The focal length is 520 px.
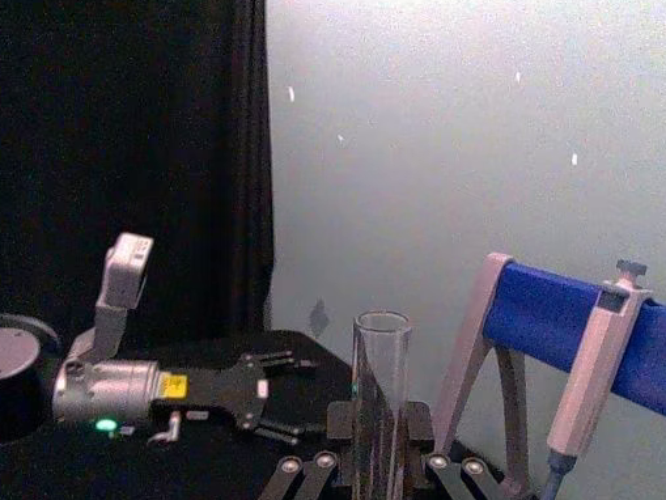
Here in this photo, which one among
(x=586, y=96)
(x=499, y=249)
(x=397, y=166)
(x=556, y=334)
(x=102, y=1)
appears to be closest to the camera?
(x=556, y=334)

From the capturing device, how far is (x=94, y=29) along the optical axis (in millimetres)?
925

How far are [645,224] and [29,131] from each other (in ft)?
3.091

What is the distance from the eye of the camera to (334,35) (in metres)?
0.841

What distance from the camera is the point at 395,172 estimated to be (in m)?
0.728

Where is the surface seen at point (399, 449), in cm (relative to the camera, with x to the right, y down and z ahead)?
(1.9, 5.6, 14.3)

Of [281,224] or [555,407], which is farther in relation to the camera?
[281,224]

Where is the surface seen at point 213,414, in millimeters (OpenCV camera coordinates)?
(-104, 144, 453)

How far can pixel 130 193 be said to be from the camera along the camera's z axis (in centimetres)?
99.9

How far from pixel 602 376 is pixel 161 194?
2.912 feet

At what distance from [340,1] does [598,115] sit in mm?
499

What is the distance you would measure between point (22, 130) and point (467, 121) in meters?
0.754

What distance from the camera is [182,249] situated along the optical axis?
1065 millimetres

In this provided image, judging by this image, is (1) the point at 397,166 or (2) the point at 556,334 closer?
(2) the point at 556,334

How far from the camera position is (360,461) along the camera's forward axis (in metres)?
0.144

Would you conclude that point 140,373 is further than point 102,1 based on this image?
No

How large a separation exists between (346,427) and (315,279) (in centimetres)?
80.7

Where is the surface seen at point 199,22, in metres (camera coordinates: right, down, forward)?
(-0.257, -0.438, 1.004)

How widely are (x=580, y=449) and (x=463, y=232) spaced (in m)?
0.329

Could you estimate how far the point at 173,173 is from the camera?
103.0 cm

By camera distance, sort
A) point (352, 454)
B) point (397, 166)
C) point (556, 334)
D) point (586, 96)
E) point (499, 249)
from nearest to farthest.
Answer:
point (352, 454), point (556, 334), point (586, 96), point (499, 249), point (397, 166)

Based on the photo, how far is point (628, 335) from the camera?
13.02 inches

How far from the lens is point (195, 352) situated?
89.4 centimetres
